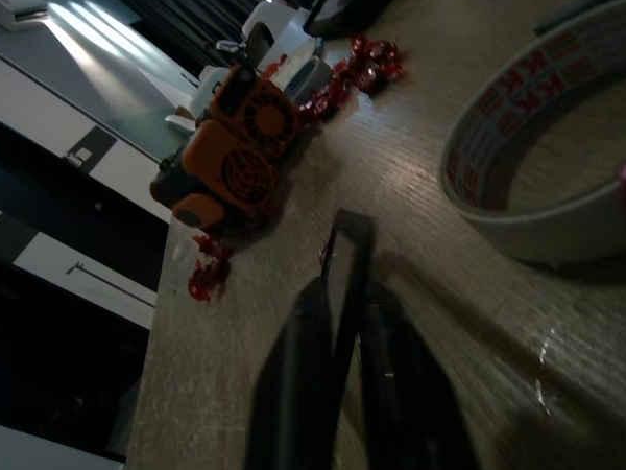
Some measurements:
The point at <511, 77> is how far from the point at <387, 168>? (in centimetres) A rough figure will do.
9 centimetres
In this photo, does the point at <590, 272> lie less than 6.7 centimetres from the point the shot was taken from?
no
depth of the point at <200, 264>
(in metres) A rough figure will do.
0.43 metres
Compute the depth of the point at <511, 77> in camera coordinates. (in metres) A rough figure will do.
0.16 metres
